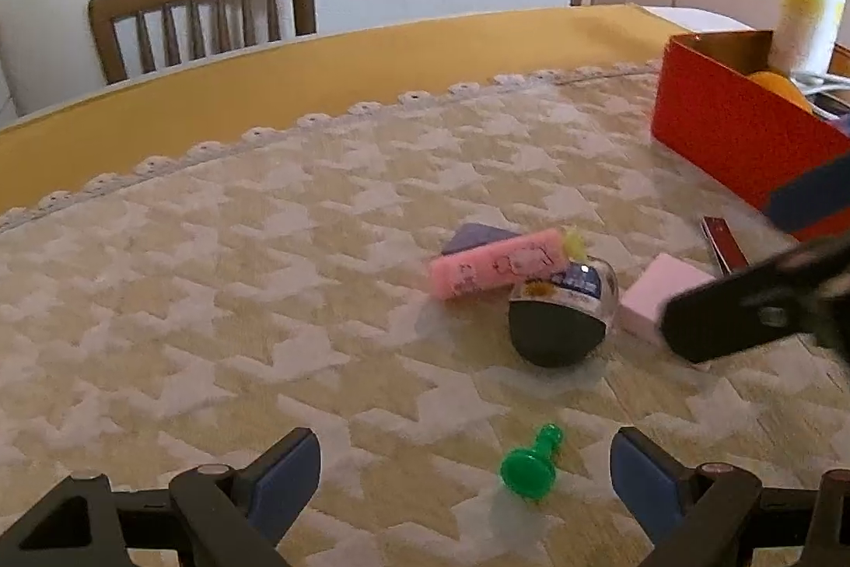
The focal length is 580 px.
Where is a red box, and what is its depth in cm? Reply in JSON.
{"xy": [729, 125], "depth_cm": 28.2}
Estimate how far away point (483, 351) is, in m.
0.211
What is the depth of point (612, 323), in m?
0.219
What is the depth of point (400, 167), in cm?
30.4
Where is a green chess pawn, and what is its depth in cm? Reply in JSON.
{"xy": [526, 469], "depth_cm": 16.4}
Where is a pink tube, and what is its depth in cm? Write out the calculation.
Position in the image: (539, 255)
Edge pixels: (430, 280), (566, 248)
Apparent size = √((566 − 430)² + (280 − 248)²) = 140 px
Actual size ≈ 5.3 cm
Distance = focal length × actual size ÷ apparent size = 580 × 5.3 ÷ 140 = 22.0 cm
